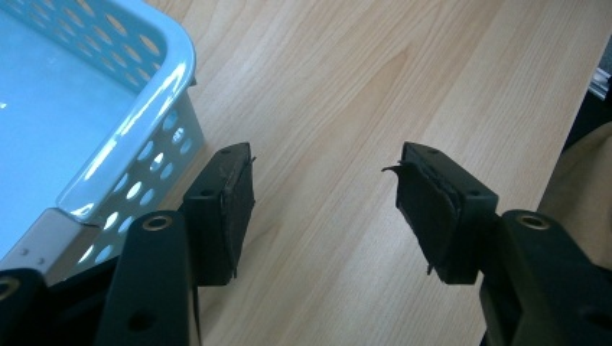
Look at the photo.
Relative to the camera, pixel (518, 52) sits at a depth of 22.3 centimetres.
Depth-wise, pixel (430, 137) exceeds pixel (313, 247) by 2.6 centimetres.
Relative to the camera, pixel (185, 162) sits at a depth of 16.5 centimetres.
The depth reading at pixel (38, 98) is 17.2 centimetres.
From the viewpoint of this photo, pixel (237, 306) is 15.8 centimetres away.
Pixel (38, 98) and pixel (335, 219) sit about 17.8 centimetres from each other.
